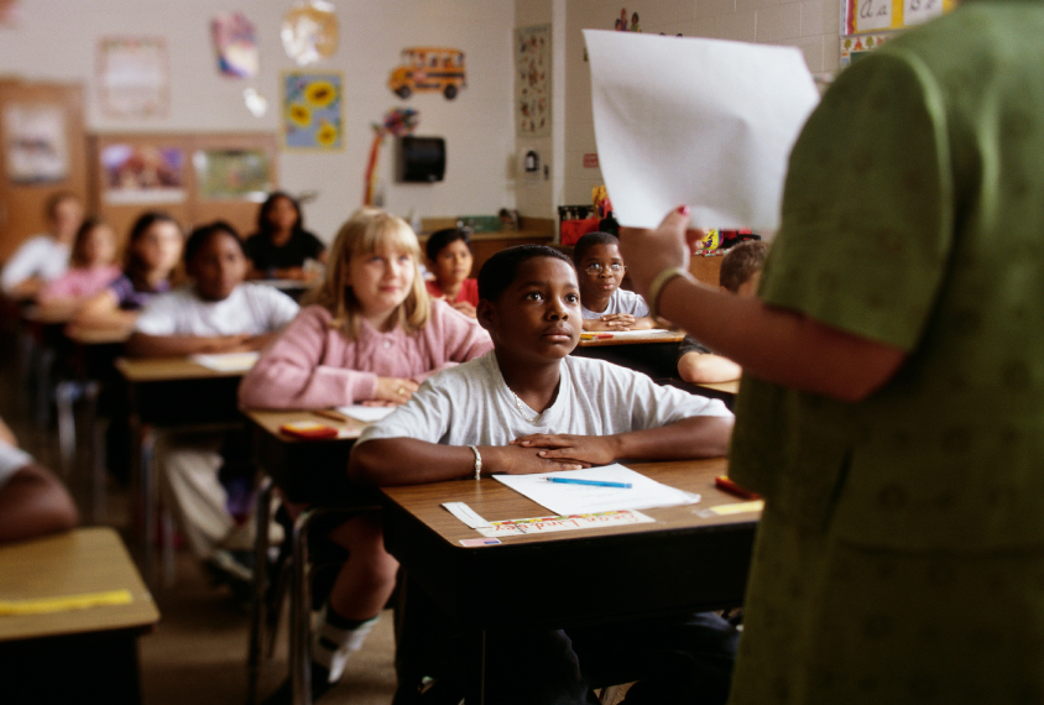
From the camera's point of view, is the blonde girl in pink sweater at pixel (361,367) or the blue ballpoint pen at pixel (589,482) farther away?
the blonde girl in pink sweater
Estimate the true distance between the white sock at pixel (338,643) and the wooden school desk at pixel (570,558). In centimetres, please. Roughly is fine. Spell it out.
one hundred three centimetres
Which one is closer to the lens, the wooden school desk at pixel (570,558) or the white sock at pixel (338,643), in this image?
the wooden school desk
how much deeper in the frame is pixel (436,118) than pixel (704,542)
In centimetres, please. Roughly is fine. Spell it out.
seventy-six centimetres
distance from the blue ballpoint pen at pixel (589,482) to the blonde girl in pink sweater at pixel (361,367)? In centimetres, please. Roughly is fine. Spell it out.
one hundred twenty centimetres
